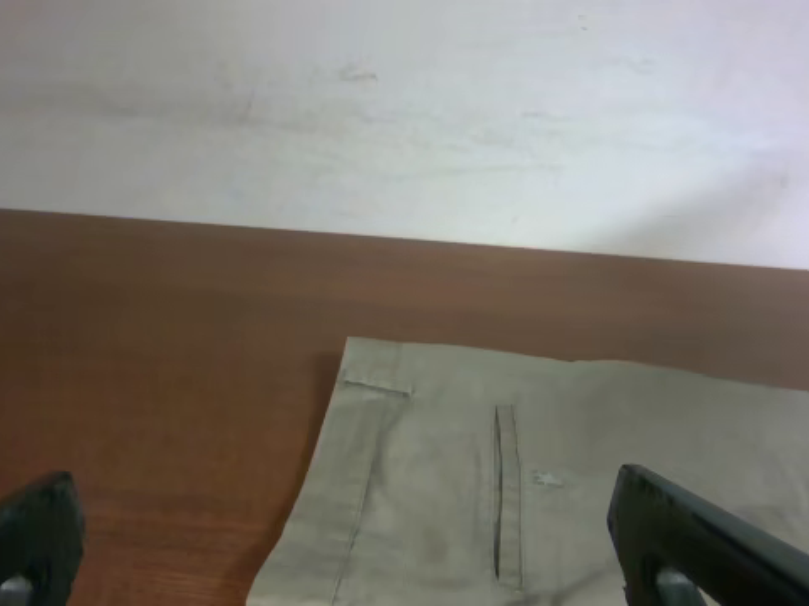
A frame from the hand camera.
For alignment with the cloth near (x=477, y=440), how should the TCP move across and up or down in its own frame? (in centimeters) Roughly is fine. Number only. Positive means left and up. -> [-8, -16]
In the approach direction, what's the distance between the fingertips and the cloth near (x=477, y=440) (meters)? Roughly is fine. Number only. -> 0.20
